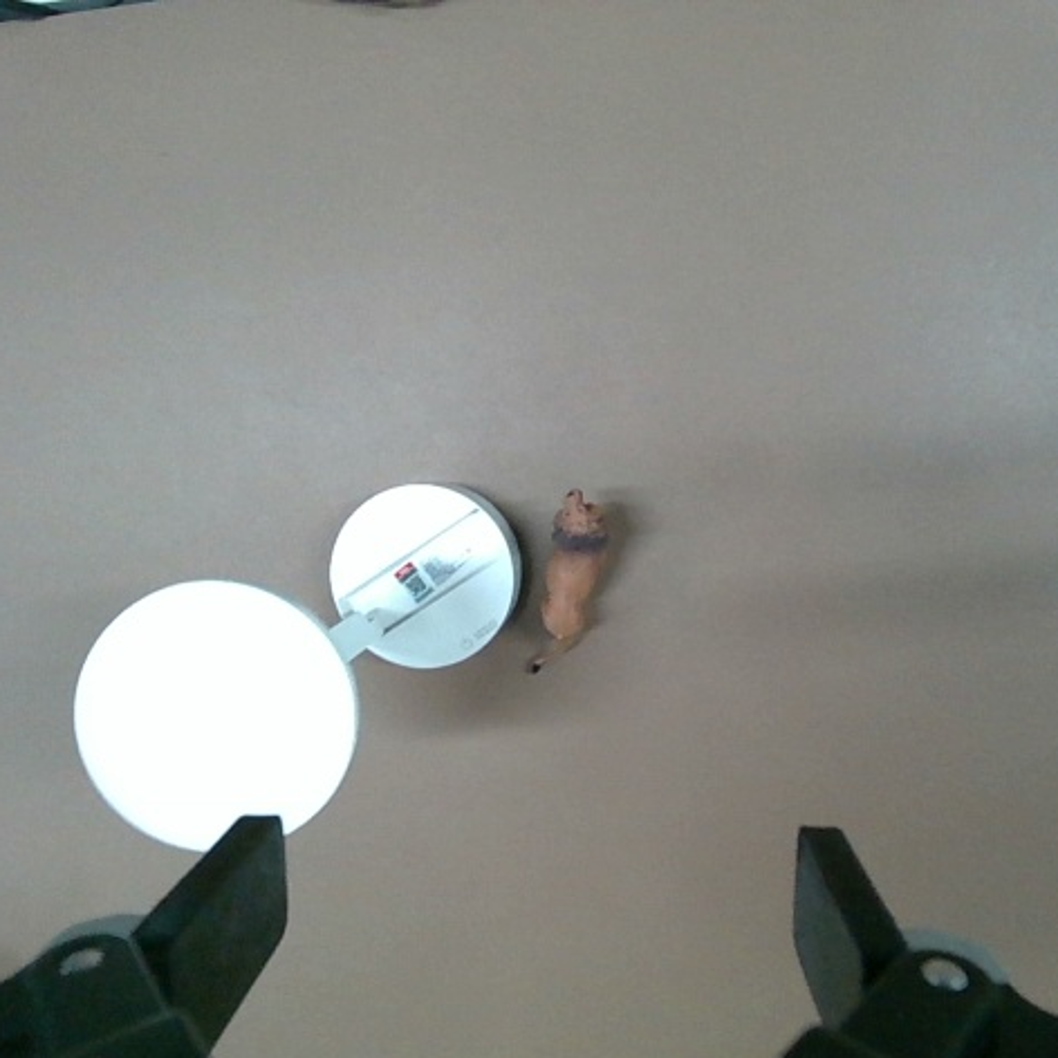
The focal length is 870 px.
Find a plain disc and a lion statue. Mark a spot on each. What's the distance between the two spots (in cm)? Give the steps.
Plain disc: at (214, 716), depth ≈ 36.6 cm
Lion statue: at (577, 579), depth ≈ 52.2 cm
Difference across the image ≈ 15.9 cm
Depth difference = 52.2 - 36.6 = 15.6 cm
Straight-line distance = √(difference across the image² + depth difference²) = √(15.9² + 15.6²) = 22.3 cm
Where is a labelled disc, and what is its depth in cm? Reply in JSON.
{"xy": [427, 579], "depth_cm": 55.8}
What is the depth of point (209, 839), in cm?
36.9
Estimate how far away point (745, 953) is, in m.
0.602
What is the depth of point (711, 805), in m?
0.591
